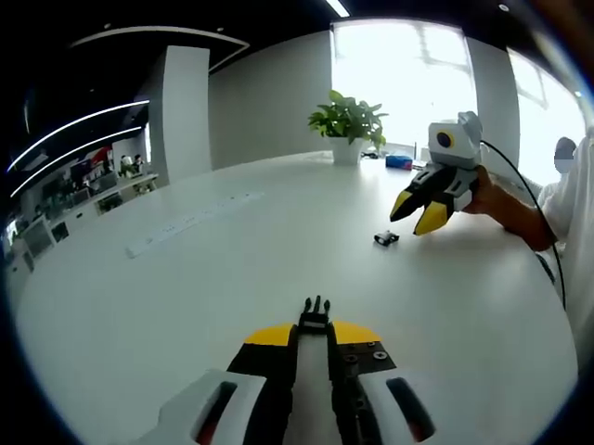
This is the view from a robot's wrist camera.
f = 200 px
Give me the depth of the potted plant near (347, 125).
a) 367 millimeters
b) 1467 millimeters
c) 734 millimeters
c) 734 millimeters
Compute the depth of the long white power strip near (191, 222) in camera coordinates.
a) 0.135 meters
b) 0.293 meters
b) 0.293 meters
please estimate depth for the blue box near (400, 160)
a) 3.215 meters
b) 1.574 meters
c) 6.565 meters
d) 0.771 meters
d) 0.771 meters
